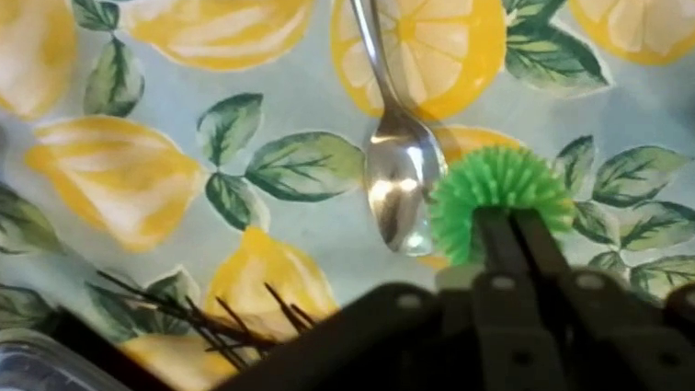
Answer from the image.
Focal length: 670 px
<question>please estimate depth for pixel [165, 129]</question>
<answer>I'd estimate 30.8 cm.</answer>
<question>What's the range from the camera to pixel [352, 13]?</question>
<answer>Around 27.6 cm.</answer>
<question>How far is pixel [692, 18] from where the picture was taken?</question>
<answer>I'd estimate 26.1 cm.</answer>
<question>Please tell me the depth of pixel [171, 245] as seen from the camera.</question>
<answer>It's roughly 32.7 cm from the lens.</answer>
<question>How far does pixel [399, 209] sit from pixel [692, 18]?</question>
<answer>Straight line: 14.2 cm.</answer>
<question>how far apart pixel [361, 160] and pixel [171, 245]</question>
<answer>Just about 10.1 cm.</answer>
<question>What's the distance to pixel [361, 160] from the camera position?</question>
<answer>About 30.2 cm from the camera.</answer>
<question>the depth at pixel [10, 242]?</question>
<answer>Its depth is about 32.4 cm.</answer>
